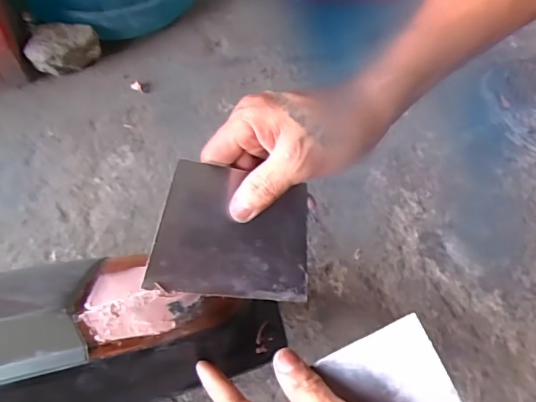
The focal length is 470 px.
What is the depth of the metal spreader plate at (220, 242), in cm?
33.7
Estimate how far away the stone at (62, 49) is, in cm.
60.4
